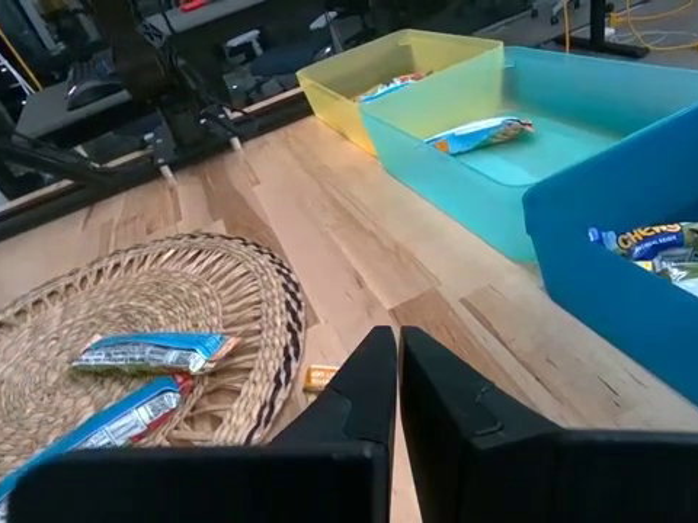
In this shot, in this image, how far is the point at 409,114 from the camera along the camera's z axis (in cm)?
49.2

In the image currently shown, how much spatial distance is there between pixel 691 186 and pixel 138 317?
0.425m

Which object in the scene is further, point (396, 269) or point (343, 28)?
point (343, 28)

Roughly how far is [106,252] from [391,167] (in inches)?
12.95

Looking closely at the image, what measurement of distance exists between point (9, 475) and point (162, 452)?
1.075 feet

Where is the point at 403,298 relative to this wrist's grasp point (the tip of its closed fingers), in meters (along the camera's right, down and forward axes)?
(0.025, 0.008, 0.228)

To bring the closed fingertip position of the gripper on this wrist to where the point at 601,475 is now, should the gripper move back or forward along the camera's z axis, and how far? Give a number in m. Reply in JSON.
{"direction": "back", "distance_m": 0.072}

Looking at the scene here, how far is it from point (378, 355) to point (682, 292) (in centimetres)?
16.1

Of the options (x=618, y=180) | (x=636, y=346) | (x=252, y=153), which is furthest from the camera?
(x=252, y=153)

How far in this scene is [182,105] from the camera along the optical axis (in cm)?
67.1

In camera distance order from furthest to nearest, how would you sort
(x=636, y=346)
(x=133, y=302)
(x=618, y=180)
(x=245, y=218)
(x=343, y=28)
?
1. (x=343, y=28)
2. (x=245, y=218)
3. (x=133, y=302)
4. (x=618, y=180)
5. (x=636, y=346)

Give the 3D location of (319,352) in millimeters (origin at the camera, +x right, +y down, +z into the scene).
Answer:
(-19, 59, 318)

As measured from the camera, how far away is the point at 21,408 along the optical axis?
35.0cm

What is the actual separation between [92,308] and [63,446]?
0.588 ft

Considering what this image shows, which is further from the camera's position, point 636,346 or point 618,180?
point 618,180

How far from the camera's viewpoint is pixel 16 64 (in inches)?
101.92

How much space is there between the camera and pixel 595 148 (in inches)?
16.38

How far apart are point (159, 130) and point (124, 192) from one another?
0.440ft

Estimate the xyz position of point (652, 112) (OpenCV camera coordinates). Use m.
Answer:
(0.240, -0.118, 0.372)

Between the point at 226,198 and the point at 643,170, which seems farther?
the point at 226,198

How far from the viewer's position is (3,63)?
259.0 cm

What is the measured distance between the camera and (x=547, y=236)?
26.8 centimetres

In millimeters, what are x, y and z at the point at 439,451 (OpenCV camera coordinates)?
(14, 28, 71)

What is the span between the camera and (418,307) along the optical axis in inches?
12.85

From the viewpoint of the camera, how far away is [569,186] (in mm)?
285

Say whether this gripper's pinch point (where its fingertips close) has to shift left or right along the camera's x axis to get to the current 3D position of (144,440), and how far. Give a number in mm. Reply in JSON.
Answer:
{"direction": "left", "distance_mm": 134}

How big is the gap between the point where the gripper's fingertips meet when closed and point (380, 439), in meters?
0.050
